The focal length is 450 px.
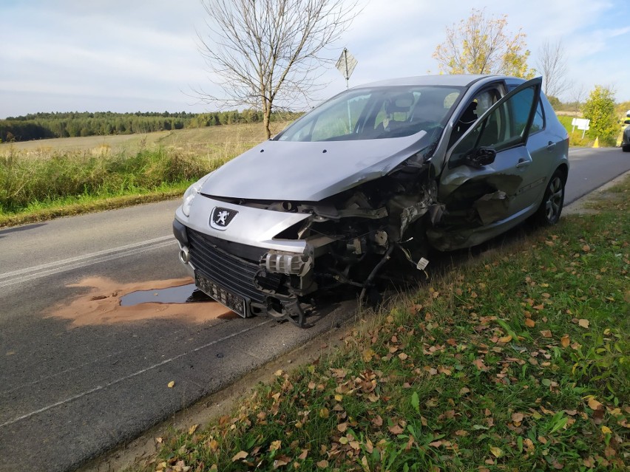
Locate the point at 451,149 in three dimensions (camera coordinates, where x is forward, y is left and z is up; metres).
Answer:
(3.74, -1.13, 0.72)

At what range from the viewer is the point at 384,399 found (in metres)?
2.58

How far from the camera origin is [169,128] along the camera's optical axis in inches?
704

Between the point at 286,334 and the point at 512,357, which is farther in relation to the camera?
the point at 286,334

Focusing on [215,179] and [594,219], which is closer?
[215,179]

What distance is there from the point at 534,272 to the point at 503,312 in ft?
3.10

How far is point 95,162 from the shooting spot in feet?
34.4

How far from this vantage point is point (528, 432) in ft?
7.49

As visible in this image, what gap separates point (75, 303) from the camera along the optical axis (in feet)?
13.9

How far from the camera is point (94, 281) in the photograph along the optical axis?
15.8 feet

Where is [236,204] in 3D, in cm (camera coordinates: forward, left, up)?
(340, 59, 24)

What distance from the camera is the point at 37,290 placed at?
460cm

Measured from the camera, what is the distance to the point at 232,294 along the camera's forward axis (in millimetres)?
3363

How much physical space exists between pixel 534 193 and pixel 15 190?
9.14 meters

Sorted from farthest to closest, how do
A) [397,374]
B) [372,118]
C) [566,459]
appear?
[372,118] > [397,374] > [566,459]

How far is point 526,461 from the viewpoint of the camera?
2.10 meters

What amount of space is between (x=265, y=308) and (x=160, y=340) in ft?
3.13

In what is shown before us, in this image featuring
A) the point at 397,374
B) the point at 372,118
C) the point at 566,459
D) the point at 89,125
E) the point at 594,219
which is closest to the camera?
the point at 566,459

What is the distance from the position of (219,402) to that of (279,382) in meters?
0.38

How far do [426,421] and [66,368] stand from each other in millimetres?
2426

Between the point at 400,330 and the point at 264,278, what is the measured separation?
3.50ft

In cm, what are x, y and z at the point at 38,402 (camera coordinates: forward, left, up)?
(277, 170, -102)

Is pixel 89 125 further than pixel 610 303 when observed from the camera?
Yes
